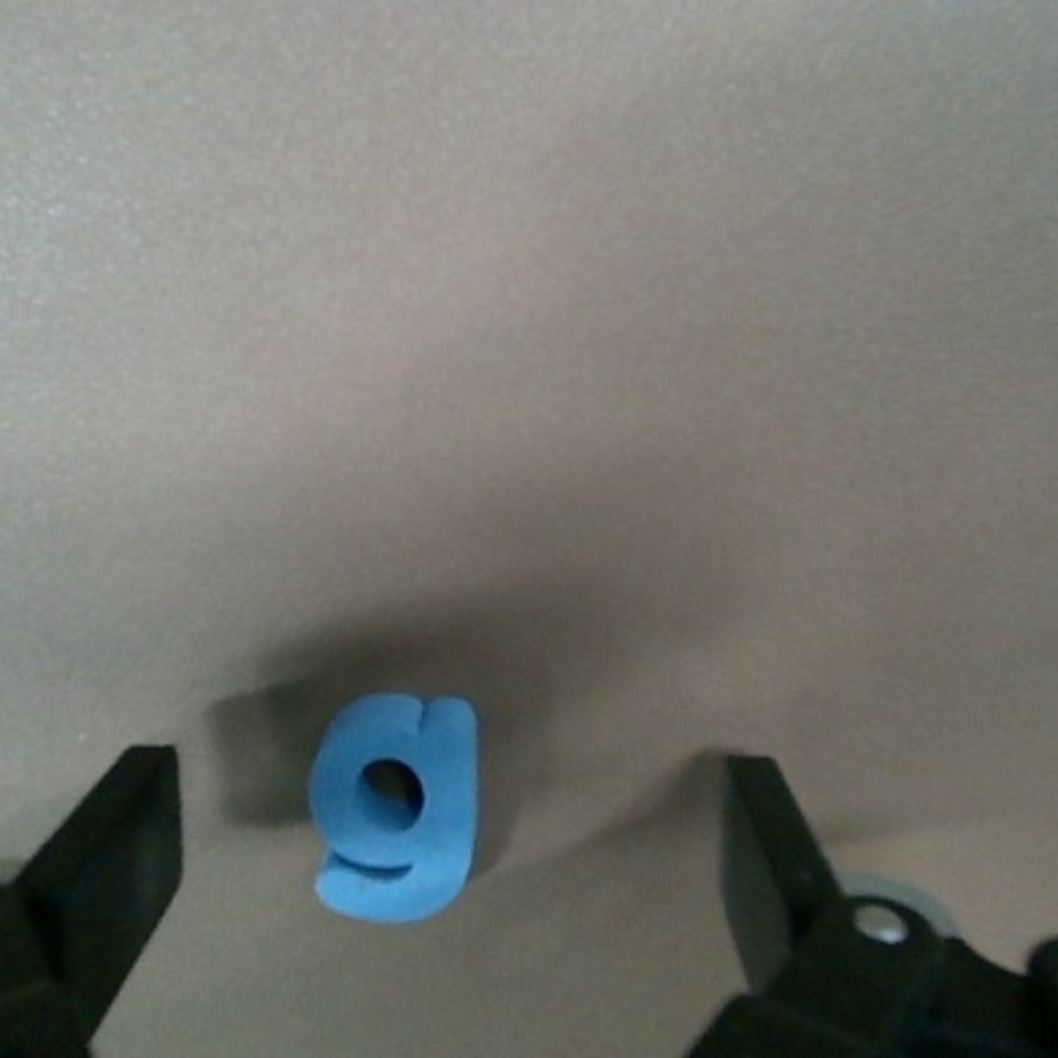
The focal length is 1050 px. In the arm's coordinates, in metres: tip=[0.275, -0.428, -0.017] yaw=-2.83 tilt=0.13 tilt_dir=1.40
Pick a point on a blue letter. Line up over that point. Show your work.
Blue letter: at (396, 761)
Spot straight below the gripper: (451, 816)
Offset right in the picture: about -0.006 m
Offset up in the picture: about 0.014 m
Picture right, in the arm's axes = (cos(yaw), sin(yaw)) = (cos(-2.83), sin(-2.83)) = (-0.952, -0.307)
Picture up, in the arm's axes = (-sin(yaw), cos(yaw)) = (0.307, -0.952)
Move = offset right * picture right + offset up * picture up = -0.006 * (-0.952, -0.307) + 0.014 * (0.307, -0.952) = (0.010, -0.011) m
New position = tip + move = (0.275, -0.428) + (0.010, -0.011) = (0.285, -0.439) m
Distance to move = sqrt(0.010^2 + (-0.011)^2) = 0.015 m
Lined up already (within 0.02 m)? 0.015 < 0.02, so yes
